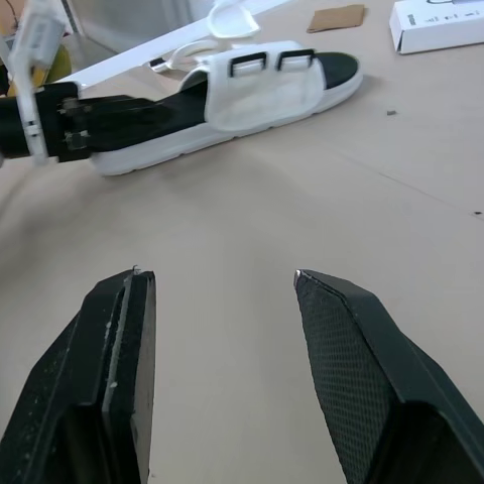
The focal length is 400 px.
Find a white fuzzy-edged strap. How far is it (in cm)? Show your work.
Position in the image: (262, 83)
Edges: (207, 97), (322, 68)
Size in the image = sqrt((322 - 207)^2 + (97 - 68)^2) = 119 px
True size ≈ 11.0 cm
Distance = focal length * true size / size in the image = 400 * 11.0 / 119 = 37.0 cm
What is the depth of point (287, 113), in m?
0.361
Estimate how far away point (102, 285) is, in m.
0.079
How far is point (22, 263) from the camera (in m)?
0.300
